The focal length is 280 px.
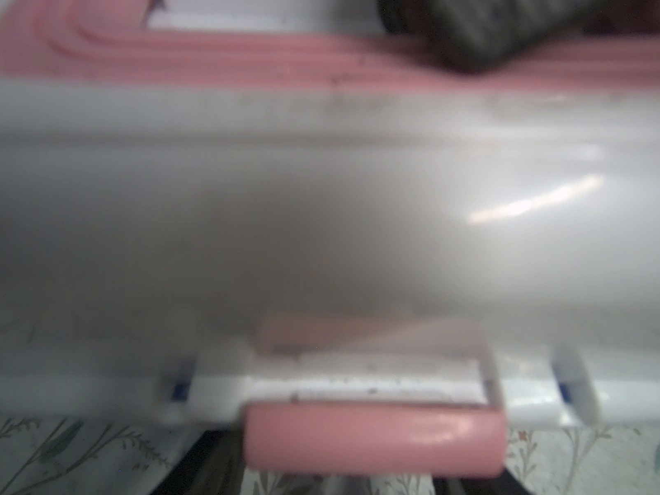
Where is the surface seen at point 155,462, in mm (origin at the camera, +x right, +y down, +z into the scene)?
(-73, 84, 119)

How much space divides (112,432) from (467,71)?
17.4 centimetres

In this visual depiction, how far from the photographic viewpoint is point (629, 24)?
0.049m

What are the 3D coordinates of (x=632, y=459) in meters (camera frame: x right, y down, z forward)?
(0.128, 0.084, 0.114)

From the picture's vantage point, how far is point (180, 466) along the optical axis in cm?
6.5

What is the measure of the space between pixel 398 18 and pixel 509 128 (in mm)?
29

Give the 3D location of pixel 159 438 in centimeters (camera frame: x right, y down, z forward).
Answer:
(-7.4, 7.7, 12.2)

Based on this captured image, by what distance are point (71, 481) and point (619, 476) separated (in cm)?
22.6

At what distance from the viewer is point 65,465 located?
11.9cm

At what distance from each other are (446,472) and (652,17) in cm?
8.7

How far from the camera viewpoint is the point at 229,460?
7.7cm

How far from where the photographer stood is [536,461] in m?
0.115

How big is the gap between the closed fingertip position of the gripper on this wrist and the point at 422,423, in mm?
50

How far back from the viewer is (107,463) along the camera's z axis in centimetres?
11.9

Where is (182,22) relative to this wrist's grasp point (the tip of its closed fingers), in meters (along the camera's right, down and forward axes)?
(-0.033, -0.095, -0.035)

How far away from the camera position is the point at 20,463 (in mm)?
120

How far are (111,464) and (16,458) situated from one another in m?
0.041

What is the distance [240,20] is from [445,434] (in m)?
0.087

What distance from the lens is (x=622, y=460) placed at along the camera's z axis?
11.4 cm

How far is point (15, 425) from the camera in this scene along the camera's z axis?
0.415 ft
